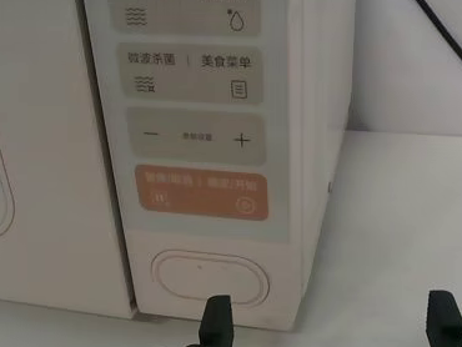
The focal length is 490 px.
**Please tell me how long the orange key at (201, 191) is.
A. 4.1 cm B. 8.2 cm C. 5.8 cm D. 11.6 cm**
C

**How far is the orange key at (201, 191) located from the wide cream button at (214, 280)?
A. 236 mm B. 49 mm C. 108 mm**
B

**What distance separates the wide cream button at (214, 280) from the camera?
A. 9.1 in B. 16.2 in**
A

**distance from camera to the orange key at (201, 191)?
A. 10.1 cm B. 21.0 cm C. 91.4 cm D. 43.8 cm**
B

